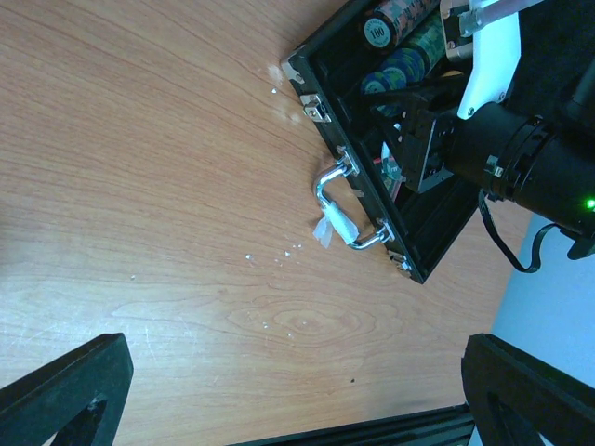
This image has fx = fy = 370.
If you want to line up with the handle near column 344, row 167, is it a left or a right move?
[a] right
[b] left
[a]
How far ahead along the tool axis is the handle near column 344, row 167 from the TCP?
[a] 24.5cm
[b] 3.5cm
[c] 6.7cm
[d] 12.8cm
[a]
